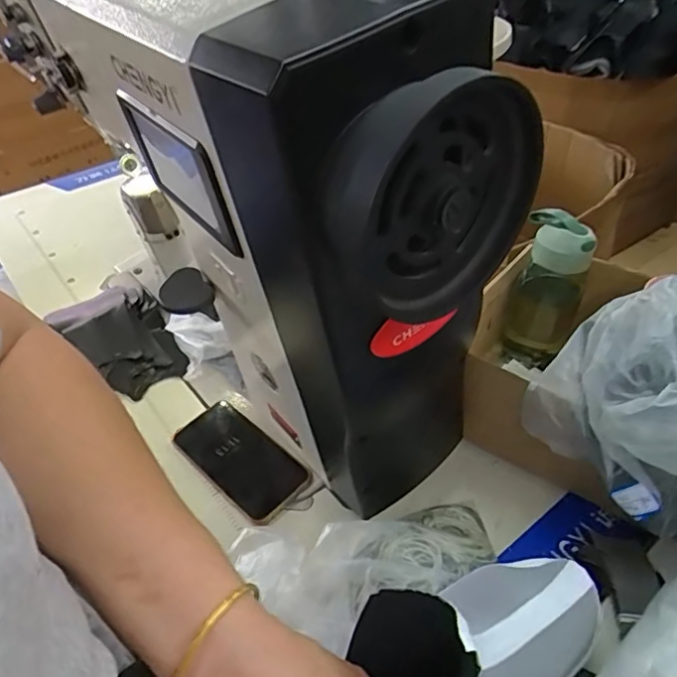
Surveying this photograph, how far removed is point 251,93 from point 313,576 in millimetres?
380

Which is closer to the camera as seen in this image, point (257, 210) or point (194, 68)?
point (194, 68)

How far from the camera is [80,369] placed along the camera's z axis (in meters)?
0.33

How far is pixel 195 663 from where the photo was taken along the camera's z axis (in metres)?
0.26

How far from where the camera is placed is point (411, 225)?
25.1cm

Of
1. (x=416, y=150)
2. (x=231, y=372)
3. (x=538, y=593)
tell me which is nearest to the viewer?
(x=416, y=150)

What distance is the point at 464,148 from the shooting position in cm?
24.8

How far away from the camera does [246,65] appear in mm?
234

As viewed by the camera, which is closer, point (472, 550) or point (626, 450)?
point (626, 450)

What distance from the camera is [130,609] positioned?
0.882 ft

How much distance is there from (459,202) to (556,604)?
0.911 ft

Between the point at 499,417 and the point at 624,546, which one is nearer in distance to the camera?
the point at 624,546

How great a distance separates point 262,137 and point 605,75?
2.23 metres

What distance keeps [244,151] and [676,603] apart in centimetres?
37.3

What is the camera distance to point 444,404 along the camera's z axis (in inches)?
19.78

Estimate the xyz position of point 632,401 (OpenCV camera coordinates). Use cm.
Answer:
(21.8, 4.7, 41.1)

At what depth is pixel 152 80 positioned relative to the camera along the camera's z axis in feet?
1.04

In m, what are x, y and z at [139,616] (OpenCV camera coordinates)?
(-0.096, 0.134, 0.267)

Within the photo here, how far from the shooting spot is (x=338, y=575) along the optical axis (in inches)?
18.06

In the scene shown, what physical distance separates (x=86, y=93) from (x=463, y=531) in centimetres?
51.5

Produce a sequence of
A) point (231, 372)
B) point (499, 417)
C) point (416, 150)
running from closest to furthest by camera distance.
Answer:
point (416, 150) → point (499, 417) → point (231, 372)

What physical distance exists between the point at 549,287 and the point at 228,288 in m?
0.40

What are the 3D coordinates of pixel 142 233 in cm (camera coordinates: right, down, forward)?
(-25.9, -13.8, 73.2)
